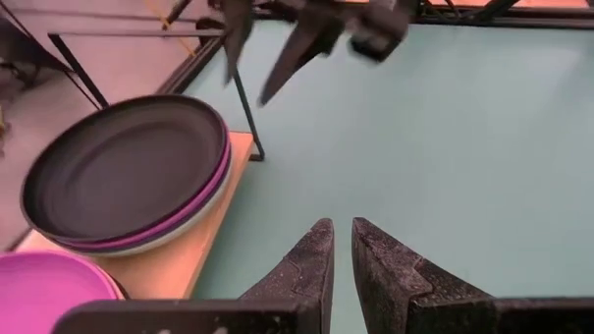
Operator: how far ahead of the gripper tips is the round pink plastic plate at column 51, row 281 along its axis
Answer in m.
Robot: 0.118 m
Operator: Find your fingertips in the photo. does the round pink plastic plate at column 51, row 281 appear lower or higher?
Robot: lower
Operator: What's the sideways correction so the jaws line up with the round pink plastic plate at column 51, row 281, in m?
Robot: left 0.229 m
